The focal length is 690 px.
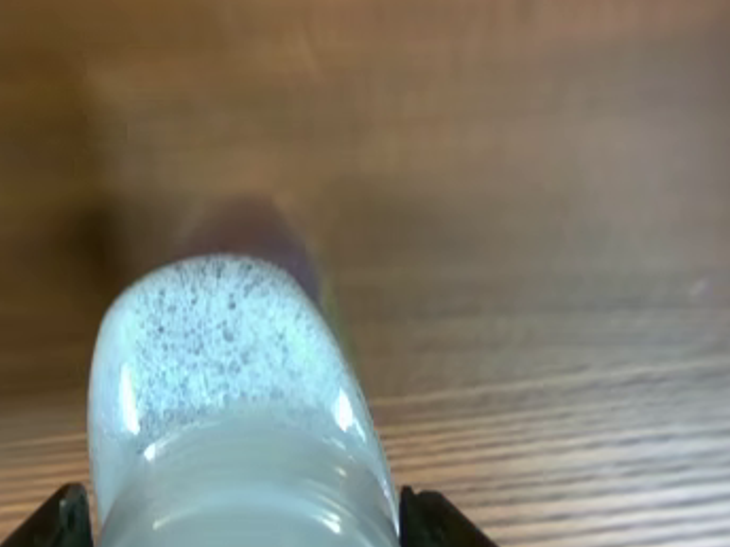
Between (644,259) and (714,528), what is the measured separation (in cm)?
11.2

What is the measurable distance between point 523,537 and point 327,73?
19.0 cm

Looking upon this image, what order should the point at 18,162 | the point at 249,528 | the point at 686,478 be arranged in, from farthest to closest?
1. the point at 686,478
2. the point at 18,162
3. the point at 249,528

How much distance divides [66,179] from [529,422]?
191 millimetres

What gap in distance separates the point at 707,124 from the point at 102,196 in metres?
0.21

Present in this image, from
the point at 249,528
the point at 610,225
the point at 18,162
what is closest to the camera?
the point at 249,528

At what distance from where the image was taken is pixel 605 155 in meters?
0.25

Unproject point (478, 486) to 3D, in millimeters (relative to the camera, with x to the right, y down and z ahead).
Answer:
(42, 81, 271)

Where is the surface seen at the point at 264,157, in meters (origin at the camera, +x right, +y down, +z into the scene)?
(-0.036, -0.040, 0.237)

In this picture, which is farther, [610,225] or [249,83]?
[610,225]

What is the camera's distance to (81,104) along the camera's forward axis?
225 mm

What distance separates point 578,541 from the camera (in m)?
0.28

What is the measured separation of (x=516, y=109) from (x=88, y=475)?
0.674 feet

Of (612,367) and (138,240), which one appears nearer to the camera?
(138,240)

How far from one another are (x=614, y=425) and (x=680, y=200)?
86 mm

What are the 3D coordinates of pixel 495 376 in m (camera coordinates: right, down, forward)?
(0.047, 0.038, 0.264)

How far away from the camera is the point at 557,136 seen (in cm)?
25.0

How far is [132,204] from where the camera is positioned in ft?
0.77

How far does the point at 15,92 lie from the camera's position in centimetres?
22.1

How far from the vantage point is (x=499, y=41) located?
0.24 metres

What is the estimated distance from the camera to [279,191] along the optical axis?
0.24 metres

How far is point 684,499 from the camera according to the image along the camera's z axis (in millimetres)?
283

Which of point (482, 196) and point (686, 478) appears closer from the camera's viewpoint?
point (482, 196)
